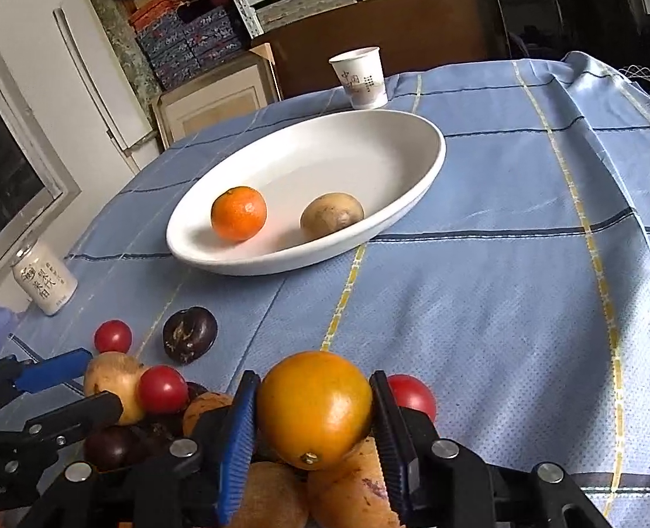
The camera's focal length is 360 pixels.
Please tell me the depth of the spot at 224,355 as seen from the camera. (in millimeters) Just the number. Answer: 221
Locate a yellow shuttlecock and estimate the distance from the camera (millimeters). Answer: Yellow shuttlecock not found
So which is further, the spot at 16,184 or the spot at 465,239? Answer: spot at 16,184
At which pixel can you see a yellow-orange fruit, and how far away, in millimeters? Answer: 314,409, 95mm
